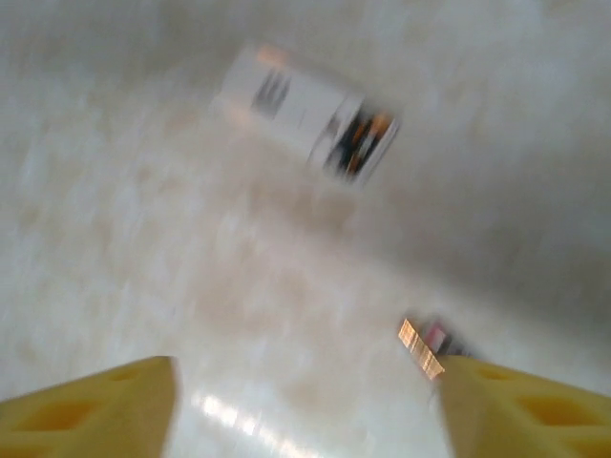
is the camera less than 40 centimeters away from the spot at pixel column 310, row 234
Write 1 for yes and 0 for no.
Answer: 1
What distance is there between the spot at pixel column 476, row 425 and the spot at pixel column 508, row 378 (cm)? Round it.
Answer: about 1 centimeter
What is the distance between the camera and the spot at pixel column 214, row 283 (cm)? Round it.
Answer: about 26 centimeters
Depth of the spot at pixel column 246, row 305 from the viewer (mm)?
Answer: about 248 millimeters
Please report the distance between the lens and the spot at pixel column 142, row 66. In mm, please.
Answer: about 311 millimeters
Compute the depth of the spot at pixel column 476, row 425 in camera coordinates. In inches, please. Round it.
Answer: about 3 inches
